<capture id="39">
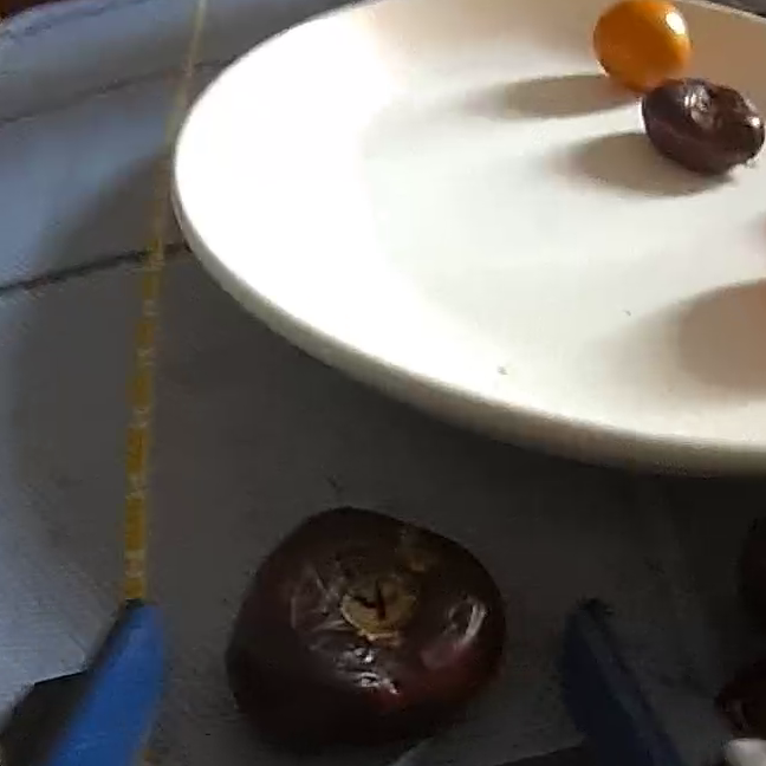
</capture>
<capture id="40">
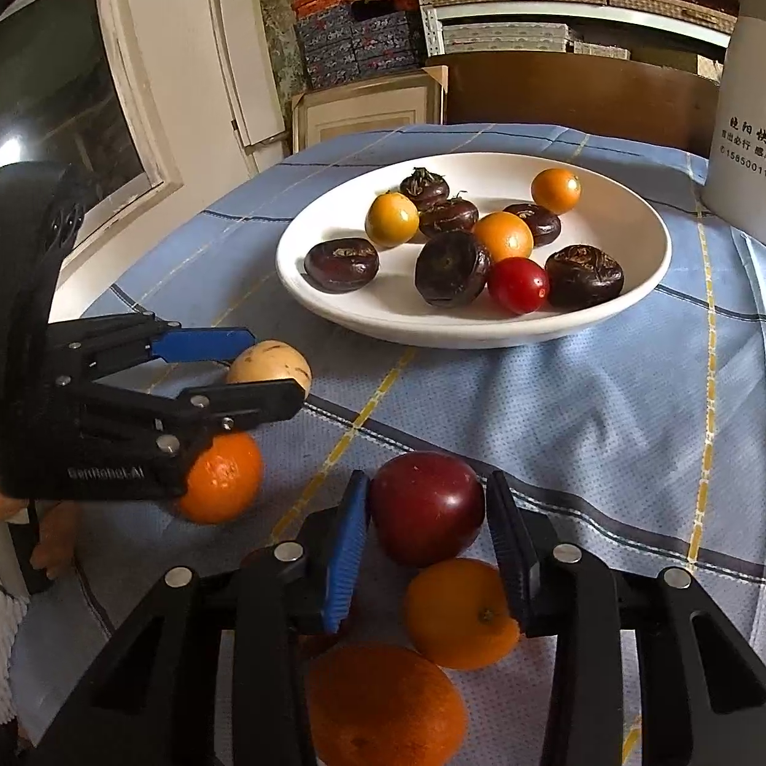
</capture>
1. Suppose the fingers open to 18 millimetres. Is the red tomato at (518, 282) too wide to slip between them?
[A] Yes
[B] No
A
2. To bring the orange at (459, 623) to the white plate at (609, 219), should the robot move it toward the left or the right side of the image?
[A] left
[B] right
B
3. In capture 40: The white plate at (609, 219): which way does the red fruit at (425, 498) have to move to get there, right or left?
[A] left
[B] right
B
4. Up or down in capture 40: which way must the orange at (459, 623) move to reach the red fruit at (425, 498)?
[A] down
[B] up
B
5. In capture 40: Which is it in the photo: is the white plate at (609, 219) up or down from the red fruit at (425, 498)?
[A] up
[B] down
A
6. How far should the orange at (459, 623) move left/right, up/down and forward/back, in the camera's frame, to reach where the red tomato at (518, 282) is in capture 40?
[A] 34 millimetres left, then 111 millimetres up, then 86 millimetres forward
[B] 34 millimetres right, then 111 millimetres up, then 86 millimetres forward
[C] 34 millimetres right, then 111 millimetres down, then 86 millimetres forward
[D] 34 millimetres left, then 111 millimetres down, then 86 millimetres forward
B
